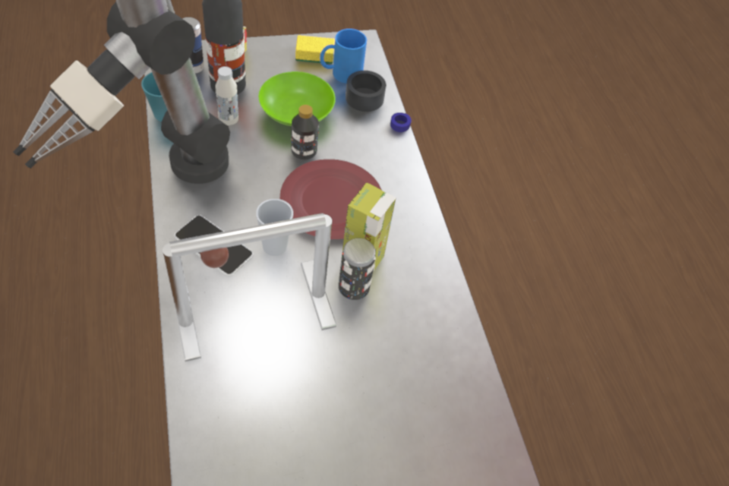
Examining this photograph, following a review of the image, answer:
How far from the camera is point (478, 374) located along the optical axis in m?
1.37

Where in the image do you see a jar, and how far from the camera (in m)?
(356, 269), 1.351 m

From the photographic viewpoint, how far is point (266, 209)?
4.742 feet

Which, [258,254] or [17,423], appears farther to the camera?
[17,423]

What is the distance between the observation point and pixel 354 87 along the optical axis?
180.7cm

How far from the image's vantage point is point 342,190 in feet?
5.28

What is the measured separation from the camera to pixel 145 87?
164.0 cm

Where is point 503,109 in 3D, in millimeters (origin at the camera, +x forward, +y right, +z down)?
(3156, 614, -587)

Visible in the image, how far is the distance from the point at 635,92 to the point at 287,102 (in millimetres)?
2149

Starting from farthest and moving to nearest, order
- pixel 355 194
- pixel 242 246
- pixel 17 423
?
pixel 17 423, pixel 355 194, pixel 242 246

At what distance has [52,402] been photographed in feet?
7.14

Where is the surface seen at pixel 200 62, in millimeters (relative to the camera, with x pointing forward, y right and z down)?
(1776, -406, -447)

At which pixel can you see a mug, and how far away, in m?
[346, 56], 1.759 m

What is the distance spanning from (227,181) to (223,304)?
31.8 centimetres

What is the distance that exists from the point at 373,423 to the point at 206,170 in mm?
662

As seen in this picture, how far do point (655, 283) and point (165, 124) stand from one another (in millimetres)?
1937

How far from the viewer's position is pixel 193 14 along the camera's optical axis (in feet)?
10.96

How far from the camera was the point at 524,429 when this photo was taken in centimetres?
227.1

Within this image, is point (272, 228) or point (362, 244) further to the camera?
point (362, 244)
